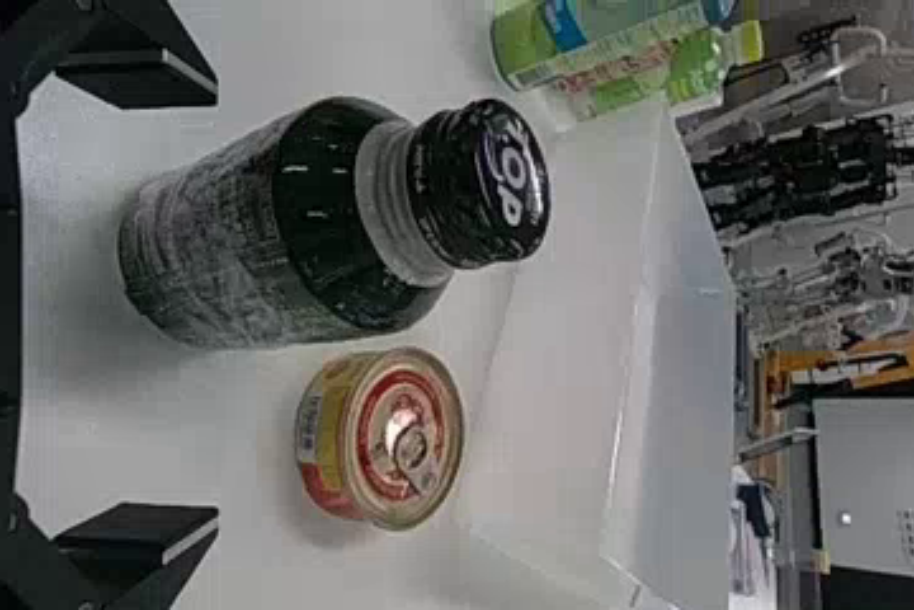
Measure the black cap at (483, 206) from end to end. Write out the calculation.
Actual span ≈ 3.5 cm
Endpoints: (465, 108), (494, 262)
Span in the image = √((494 − 465)² + (262 − 108)²) = 157 px
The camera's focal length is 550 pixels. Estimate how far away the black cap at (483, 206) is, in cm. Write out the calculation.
Depth = focal length × actual span ÷ span in the image = 550 × 3.5 ÷ 157 = 12.3 cm
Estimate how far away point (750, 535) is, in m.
1.331
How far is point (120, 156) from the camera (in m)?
0.177
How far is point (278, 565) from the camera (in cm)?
21.1
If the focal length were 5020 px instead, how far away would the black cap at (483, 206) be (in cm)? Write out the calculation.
Depth = focal length × actual span ÷ span in the image = 5020 × 3.5 ÷ 157 = 111.9 cm
